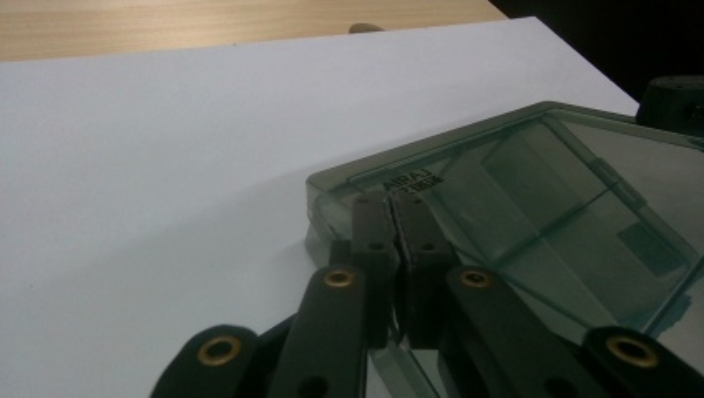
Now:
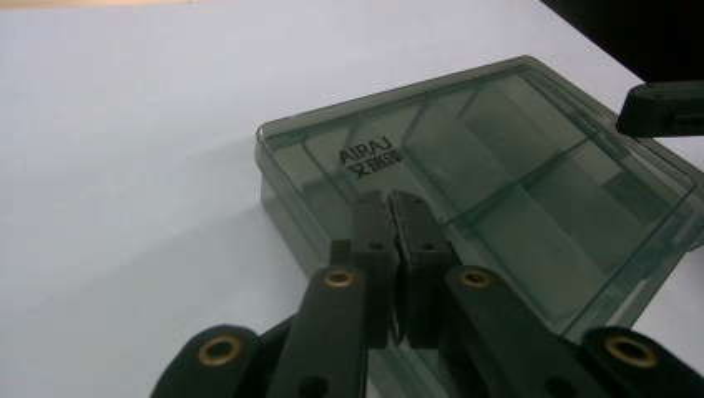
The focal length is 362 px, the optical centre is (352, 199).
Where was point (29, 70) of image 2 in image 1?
[98, 112]
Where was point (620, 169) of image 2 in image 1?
[637, 220]
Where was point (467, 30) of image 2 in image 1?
[491, 69]
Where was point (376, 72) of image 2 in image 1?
[406, 112]
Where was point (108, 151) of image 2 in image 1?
[167, 191]
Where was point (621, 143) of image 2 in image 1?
[639, 195]
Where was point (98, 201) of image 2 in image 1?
[160, 239]
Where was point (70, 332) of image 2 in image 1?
[139, 363]
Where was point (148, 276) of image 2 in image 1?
[205, 312]
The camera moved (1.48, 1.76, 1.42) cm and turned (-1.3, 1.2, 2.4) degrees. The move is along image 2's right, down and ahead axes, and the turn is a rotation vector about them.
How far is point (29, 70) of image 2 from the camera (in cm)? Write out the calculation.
Match in image 1: (98, 112)
Lens distortion: small
With the camera's turn undone = (98, 112) rotated by (1.3, -1.2, -2.4) degrees = (81, 113)
Disparity in x = 81 - 29 = 52 px
Pixels from centre = 81 - 352 = -271 px
Depth = (focal length * move right - pixels from centre * move ahead) / disparity = (362 * 1.48 - (-271) * 1.42) / 52 = (535.76 - (-384.82)) / 52 = 920.58 / 52 = 17.7 cm
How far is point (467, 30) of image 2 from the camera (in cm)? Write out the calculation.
Match in image 1: (491, 69)
Lens distortion: small
With the camera's turn undone = (491, 69) rotated by (1.3, -1.2, -2.4) degrees = (478, 55)
Disparity in y = 55 - 30 = 25 px
Pixels from centre = 55 - 199 = -144 px
Depth = (focal length * move down - pixels from centre * move ahead) / disparity = (362 * 1.76 - (-144) * 1.42) / 25 = (637.12 - (-204.48)) / 25 = 841.6 / 25 = 33.7 cm
